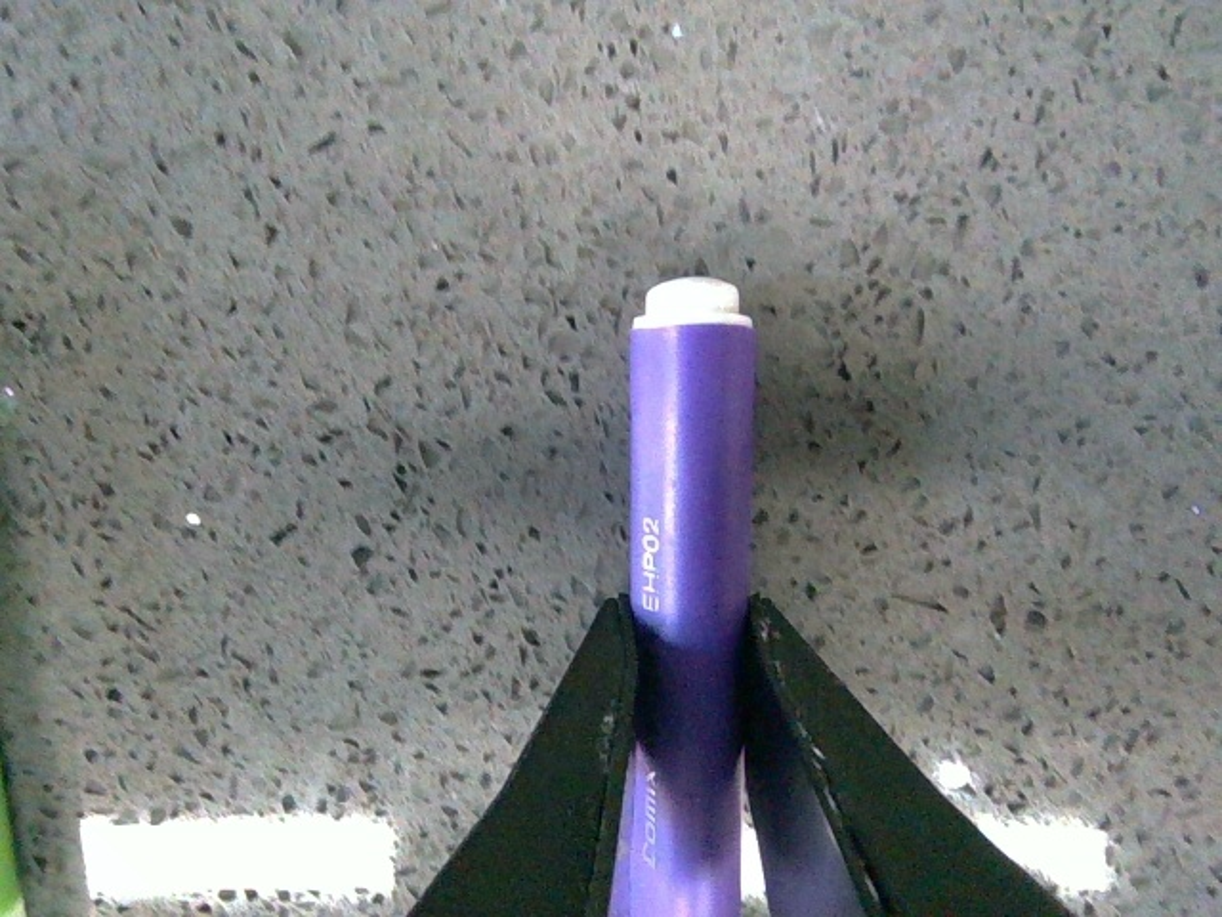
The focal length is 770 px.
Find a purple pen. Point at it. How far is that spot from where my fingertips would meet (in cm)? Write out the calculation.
Where the fingertips would meet: pixel (677, 630), depth ≈ 10.2 cm
Purple pen: pixel (694, 344), depth ≈ 8.6 cm
Forward = object depth - fingertip depth = 8.6 - 10.2 = -1.6 cm
Right of the fingertips ≈ 0.0 cm
Down from the fingertips ≈ -3.5 cm
Total distance = √(forward² + right² + down²) = √((-1.6)² + 0.0² + (-3.5)²) = 3.8 cm
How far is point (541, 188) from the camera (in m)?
0.10
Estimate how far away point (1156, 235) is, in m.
0.10
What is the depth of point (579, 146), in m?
0.10
